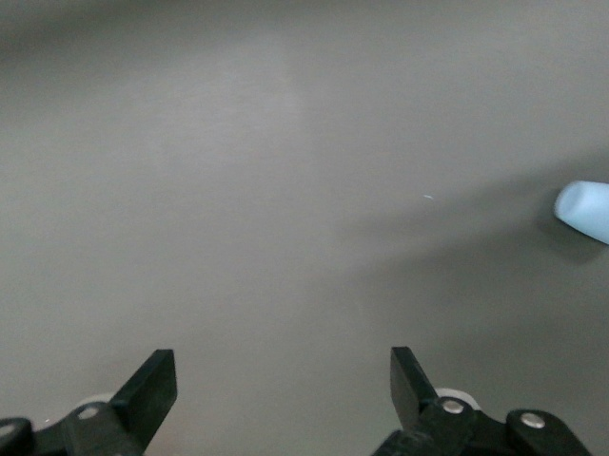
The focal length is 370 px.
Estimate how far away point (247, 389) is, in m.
0.591
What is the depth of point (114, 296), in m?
0.568
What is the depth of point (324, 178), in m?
0.512
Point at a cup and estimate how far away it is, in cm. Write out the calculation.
Pixel: (585, 210)
Edge pixels: (581, 180), (581, 233)
Apparent size = 233 − 180 = 53 px
Actual size ≈ 6.6 cm
Depth = focal length × actual size / apparent size = 370 × 6.6 / 53 = 46.1 cm
